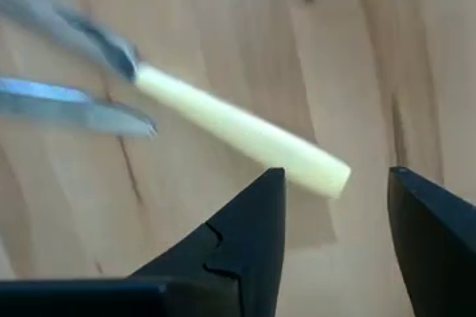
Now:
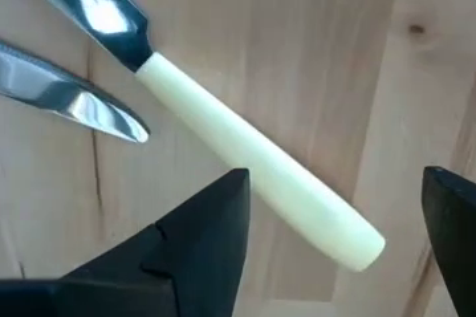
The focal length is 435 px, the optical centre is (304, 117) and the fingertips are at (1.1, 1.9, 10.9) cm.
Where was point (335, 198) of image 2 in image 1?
[311, 149]
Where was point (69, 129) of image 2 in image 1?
[105, 140]
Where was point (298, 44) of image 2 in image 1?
[232, 33]
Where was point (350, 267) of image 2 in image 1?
[333, 196]
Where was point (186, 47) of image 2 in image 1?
[163, 55]
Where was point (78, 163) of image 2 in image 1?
[117, 166]
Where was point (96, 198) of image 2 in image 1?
[134, 192]
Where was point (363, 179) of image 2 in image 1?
[316, 122]
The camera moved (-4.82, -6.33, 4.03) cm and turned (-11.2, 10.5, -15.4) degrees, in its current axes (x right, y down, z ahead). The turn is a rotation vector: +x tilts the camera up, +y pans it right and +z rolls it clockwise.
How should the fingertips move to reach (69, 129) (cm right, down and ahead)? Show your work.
Same point in image 1: (105, 140)
Lens distortion: small
Corrected for the turn = (105, 140) rotated by (11.2, -10.5, 15.4) degrees = (7, -20)
Shift in y = -20 - 129 = -149 px
Pixels from centre = -20 - 117 = -137 px
Depth = (focal length * move down - pixels from centre * move ahead) / shift = (435 * (-6.33) - (-137) * 4.03) / (-149) = (-2753.55 - (-552.11)) / (-149) = -2201.44 / (-149) = 14.8 cm
Right of the camera = (x - centre x) * depth / focal length = (69 - 304) * 14.8 / 435 = -8.0 cm
Down from the camera = (y - centre y) * depth / focal length = (129 - 117) * 14.8 / 435 = 0.4 cm
From the fingertips = (right, down, depth) - fingertips = (-8.0, 0.4, 14.8) - (1.1, 1.9, 10.9) = (-9.1, -1.5, 3.9) cm
Would the fingertips close on that exact spot? no
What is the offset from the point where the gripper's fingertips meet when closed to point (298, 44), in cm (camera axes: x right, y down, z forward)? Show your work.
Same point in image 1: (232, 33)
Lens distortion: small
Corrected for the turn = (232, 33) rotated by (11.2, -10.5, 15.4) degrees = (180, -95)
Shift in y = -95 - 44 = -139 px
Pixels from centre = -95 - 117 = -212 px
Depth = (focal length * move down - pixels from centre * move ahead) / shift = (435 * (-6.33) - (-212) * 4.03) / (-139) = (-2753.55 - (-854.36)) / (-139) = -1899.19 / (-139) = 13.7 cm
Right of the camera = (x - centre x) * depth / focal length = (298 - 304) * 13.7 / 435 = -0.2 cm
Down from the camera = (y - centre y) * depth / focal length = (44 - 117) * 13.7 / 435 = -2.3 cm
From the fingertips = (right, down, depth) - fingertips = (-0.2, -2.3, 13.7) - (1.1, 1.9, 10.9) = (-1.3, -4.2, 2.8) cm
Would the fingertips close on that exact spot? no
